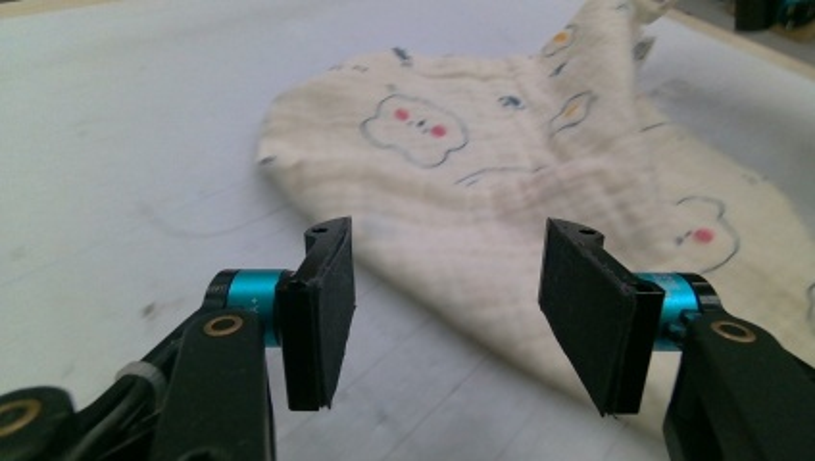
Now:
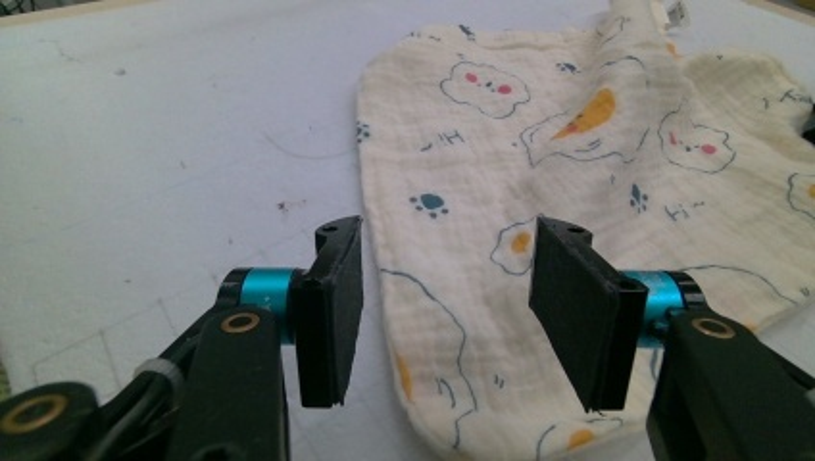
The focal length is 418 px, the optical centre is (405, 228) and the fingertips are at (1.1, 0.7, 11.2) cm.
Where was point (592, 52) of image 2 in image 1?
[540, 82]
